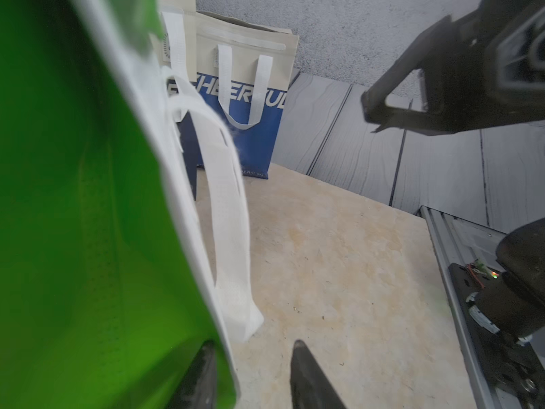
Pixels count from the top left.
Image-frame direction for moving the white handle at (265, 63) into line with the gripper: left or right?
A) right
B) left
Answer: B) left
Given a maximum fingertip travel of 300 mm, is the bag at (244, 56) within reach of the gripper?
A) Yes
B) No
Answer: B) No
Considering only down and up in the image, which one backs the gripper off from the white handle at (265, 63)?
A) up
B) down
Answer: B) down
